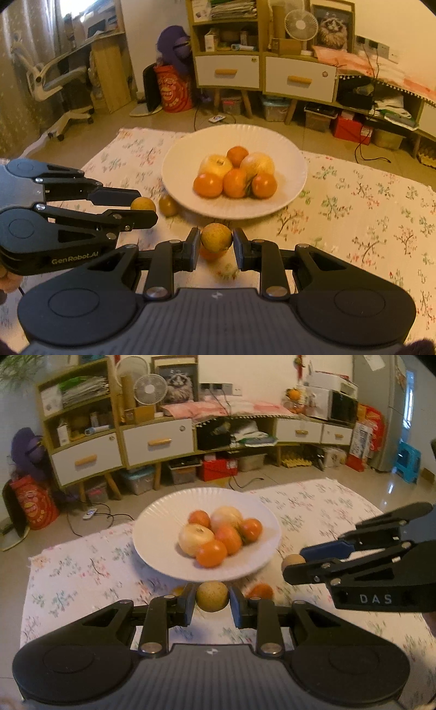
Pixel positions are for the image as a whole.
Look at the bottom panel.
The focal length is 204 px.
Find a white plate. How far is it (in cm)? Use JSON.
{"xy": [163, 519], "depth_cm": 32.1}
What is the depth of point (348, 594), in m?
0.093
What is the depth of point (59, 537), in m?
0.840
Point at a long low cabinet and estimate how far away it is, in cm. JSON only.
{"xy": [158, 442], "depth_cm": 91.2}
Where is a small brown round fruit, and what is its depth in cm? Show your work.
Pixel: (212, 597)
Edge pixels: (212, 581), (212, 612)
Apparent size = 612 - 581 = 31 px
Real size ≈ 2.3 cm
Depth = focal length * real size / apparent size = 204 * 2.3 / 31 = 15.1 cm
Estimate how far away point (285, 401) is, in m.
1.232
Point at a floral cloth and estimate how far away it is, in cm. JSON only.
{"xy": [313, 508], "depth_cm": 38.1}
